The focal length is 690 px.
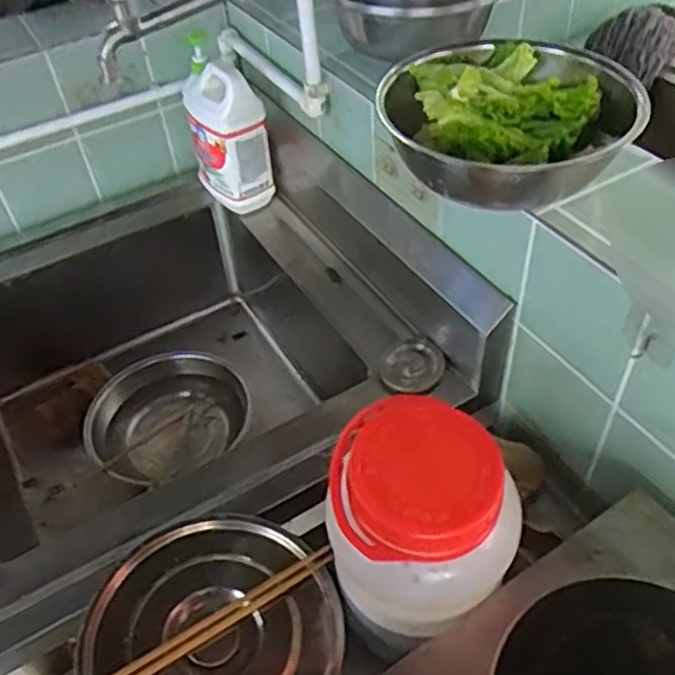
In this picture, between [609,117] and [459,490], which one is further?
[609,117]

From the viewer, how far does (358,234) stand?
1000 mm

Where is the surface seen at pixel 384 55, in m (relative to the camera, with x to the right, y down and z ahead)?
(0.057, -0.340, 0.829)

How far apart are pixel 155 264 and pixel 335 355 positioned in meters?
0.37

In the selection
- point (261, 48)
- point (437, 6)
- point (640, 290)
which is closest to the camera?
point (640, 290)

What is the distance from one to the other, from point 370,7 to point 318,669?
0.71 metres

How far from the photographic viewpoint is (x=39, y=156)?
94.5 centimetres

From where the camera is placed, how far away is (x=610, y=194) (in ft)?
2.27

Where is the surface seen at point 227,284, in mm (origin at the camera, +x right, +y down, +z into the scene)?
(-195, -94, 1215)

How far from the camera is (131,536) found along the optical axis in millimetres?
745

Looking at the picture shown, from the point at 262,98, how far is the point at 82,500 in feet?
2.06

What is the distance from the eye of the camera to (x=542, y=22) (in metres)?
1.30

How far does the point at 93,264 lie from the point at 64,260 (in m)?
0.05

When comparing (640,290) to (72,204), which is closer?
(640,290)

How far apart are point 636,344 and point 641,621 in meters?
0.24

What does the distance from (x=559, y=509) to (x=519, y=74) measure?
1.702 ft

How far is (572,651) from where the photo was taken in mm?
580

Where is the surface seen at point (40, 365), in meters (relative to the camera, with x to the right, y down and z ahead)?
(-0.667, 0.064, 1.545)

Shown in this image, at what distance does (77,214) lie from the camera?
1.04 metres

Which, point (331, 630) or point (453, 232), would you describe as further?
point (453, 232)

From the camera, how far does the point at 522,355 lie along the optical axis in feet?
2.63

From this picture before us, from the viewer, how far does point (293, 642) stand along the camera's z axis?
0.67 metres

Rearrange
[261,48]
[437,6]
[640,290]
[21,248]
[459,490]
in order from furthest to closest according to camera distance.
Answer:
[21,248] → [261,48] → [437,6] → [640,290] → [459,490]
